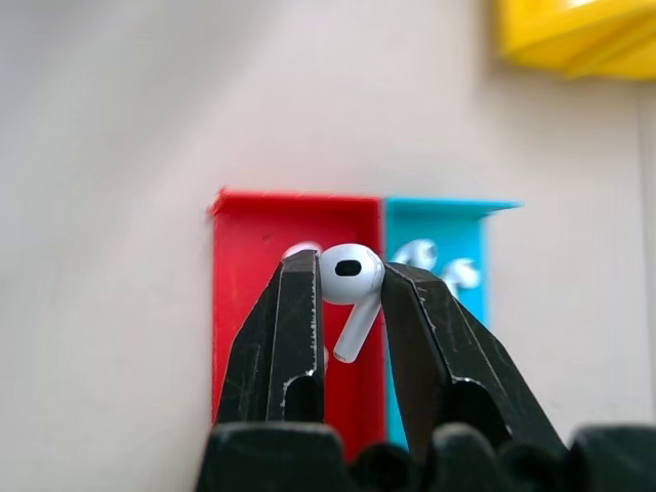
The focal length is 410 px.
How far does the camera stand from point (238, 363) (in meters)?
0.06

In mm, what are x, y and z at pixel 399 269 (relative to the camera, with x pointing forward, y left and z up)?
(95, -18, -6)

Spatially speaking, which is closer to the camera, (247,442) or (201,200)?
(247,442)

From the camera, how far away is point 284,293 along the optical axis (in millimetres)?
74

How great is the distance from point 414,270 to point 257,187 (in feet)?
0.39

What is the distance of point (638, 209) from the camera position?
0.855 ft

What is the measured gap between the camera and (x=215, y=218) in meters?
0.19

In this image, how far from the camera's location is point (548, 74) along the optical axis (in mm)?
246

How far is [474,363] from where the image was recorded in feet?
0.21

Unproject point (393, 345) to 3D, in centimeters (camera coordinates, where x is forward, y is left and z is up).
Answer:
(8.6, -1.5, -2.2)

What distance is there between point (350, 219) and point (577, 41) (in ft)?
0.50

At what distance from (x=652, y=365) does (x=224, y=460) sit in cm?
30.6

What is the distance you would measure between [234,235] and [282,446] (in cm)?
14.7

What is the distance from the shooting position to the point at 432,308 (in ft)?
0.24

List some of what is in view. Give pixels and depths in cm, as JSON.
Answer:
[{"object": "single earbud", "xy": [350, 284], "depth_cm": 9.8}]

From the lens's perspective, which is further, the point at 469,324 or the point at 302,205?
the point at 302,205

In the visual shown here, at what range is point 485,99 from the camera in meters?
0.23
